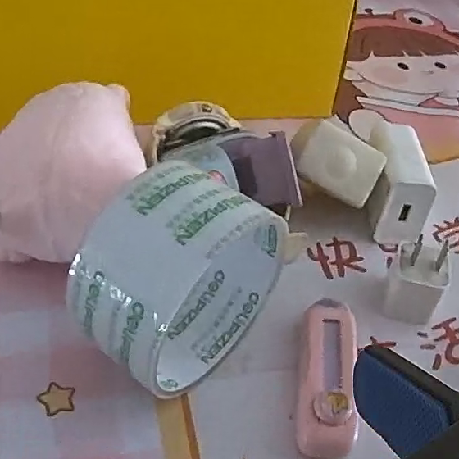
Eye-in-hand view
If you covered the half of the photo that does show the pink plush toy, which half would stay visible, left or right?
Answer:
right
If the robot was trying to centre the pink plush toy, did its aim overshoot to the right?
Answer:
yes
